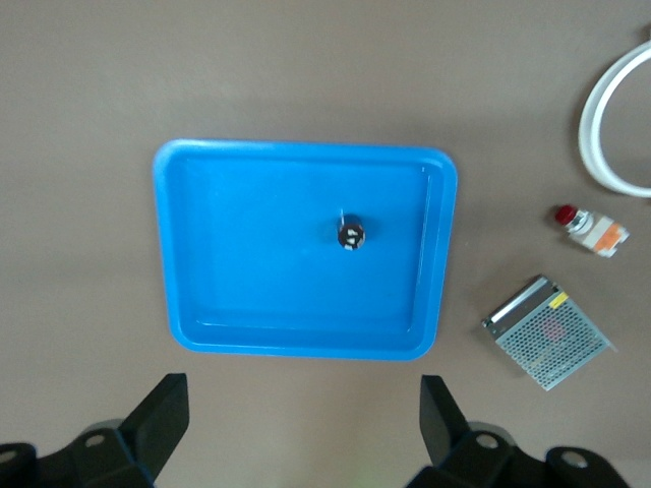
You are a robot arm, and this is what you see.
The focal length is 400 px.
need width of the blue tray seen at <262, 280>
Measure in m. 0.328 metres.
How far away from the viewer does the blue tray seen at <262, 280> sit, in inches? 19.4 inches.
